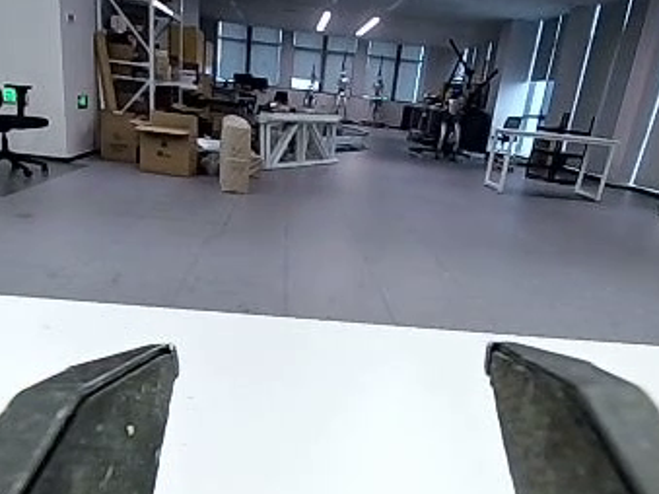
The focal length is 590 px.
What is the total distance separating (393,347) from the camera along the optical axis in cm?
43.6

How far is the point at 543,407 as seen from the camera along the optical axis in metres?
0.076

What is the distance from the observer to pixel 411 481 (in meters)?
0.280

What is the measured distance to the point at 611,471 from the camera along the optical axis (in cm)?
5.9

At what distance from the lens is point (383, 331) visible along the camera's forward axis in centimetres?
46.3

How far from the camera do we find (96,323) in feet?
1.378

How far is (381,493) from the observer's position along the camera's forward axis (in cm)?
26.9

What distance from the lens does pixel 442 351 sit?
437 mm

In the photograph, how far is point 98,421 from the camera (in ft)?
0.236
